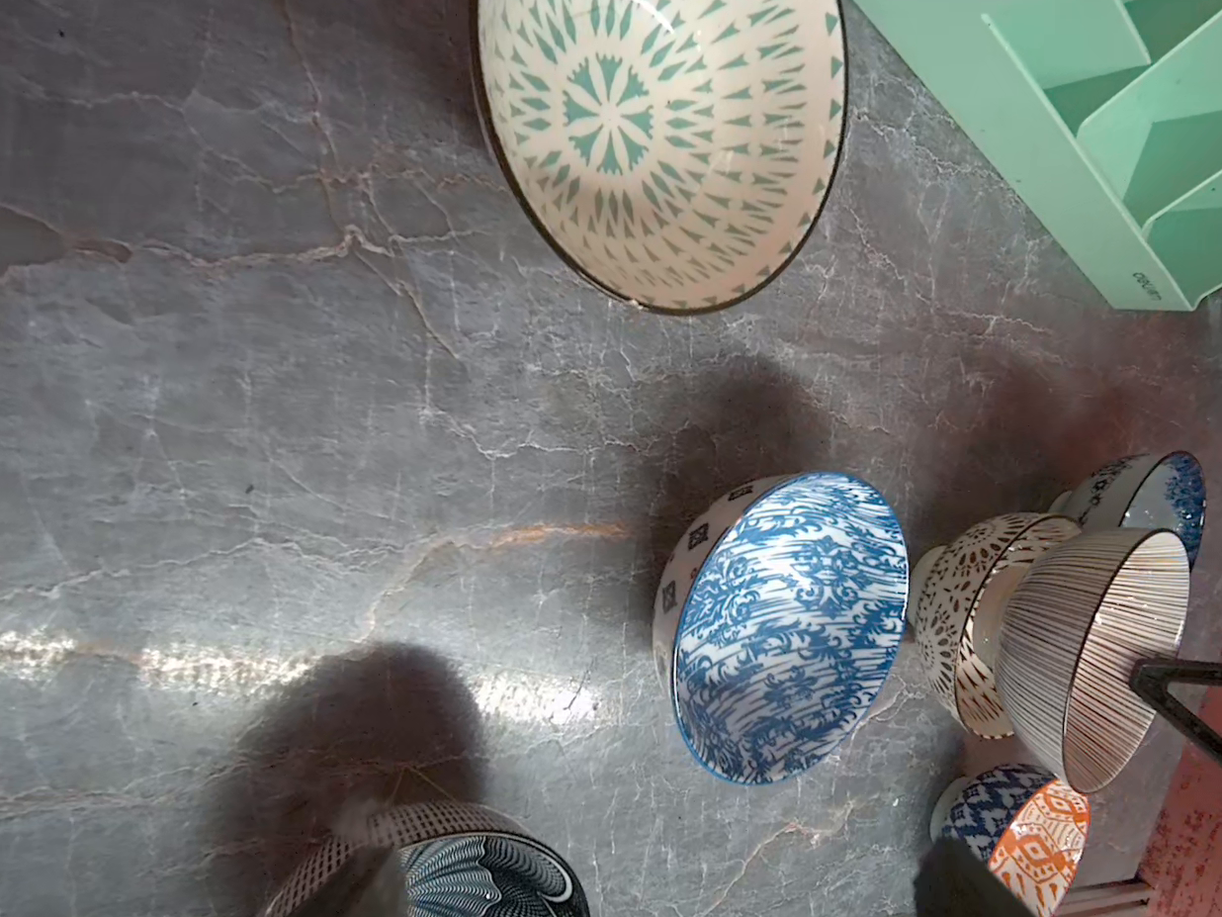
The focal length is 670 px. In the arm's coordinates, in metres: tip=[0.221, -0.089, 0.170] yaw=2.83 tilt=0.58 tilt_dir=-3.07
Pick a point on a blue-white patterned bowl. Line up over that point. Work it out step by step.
Blue-white patterned bowl: at (779, 606)
Where the gripper would land: (413, 546)
Gap right in the image ≈ 0.153 m
Gap up in the image ≈ -0.051 m
Image right, in the arm's axes = (cos(yaw), sin(yaw)) = (cos(2.83), sin(2.83)) = (-0.952, 0.307)
Image up, in the arm's axes = (-sin(yaw), cos(yaw)) = (-0.307, -0.952)
Move = gap right · image right + gap up · image up = 0.153 · (-0.952, 0.307) + (-0.051) · (-0.307, -0.952) = (-0.130, 0.096) m
Target = tip + move = (0.221, -0.089) + (-0.130, 0.096) = (0.091, 0.007) m
Distance to move = √((-0.130)² + 0.096²) = 0.162 m
Already lined up (within 0.02 m)? 0.162 ≥ 0.02, so no
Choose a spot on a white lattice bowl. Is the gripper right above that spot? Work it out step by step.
White lattice bowl: at (660, 58)
Where the gripper would land: (413, 546)
Gap right in the image ≈ 0.091 m
Gap up in the image ≈ 0.149 m
Image right, in the arm's axes = (cos(yaw), sin(yaw)) = (cos(2.83), sin(2.83)) = (-0.952, 0.307)
Image up, in the arm's axes = (-sin(yaw), cos(yaw)) = (-0.307, -0.952)
Move = gap right · image right + gap up · image up = 0.091 · (-0.952, 0.307) + 0.149 · (-0.307, -0.952) = (-0.132, -0.114) m
Target = tip + move = (0.221, -0.089) + (-0.132, -0.114) = (0.089, -0.203) m
Distance to move = √((-0.132)² + (-0.114)²) = 0.174 m
Lined up (within 0.02 m)? 0.174 ≥ 0.02, so no
